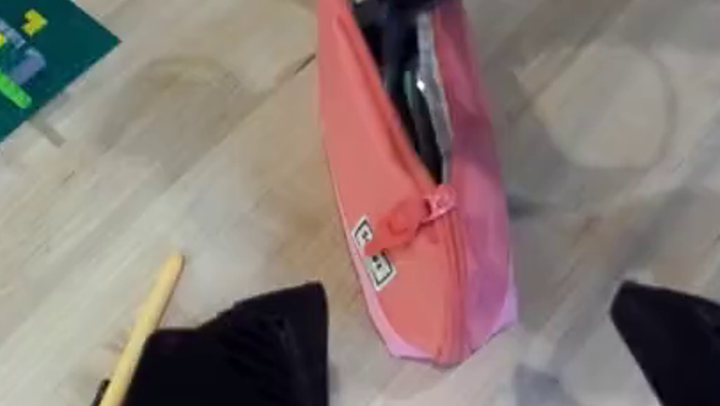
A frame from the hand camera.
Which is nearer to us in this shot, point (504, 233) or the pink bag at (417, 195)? pink bag at (417, 195)
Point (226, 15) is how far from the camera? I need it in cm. 46.7
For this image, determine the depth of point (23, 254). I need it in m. 0.382
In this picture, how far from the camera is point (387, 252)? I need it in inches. 12.7
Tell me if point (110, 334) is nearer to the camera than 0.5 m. Yes.
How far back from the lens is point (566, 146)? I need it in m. 0.423
